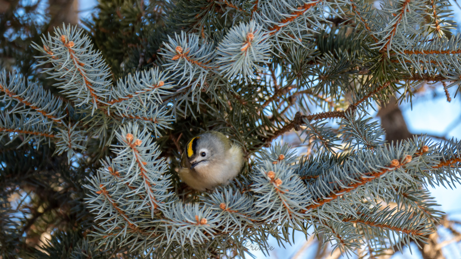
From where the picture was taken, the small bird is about 35.8 centimetres away.
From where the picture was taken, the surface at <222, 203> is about 23.6 centimetres away.
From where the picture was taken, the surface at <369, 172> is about 22.1 centimetres away.
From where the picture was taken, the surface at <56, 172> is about 32.2 centimetres away.
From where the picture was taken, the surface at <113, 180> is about 23.3 centimetres away.
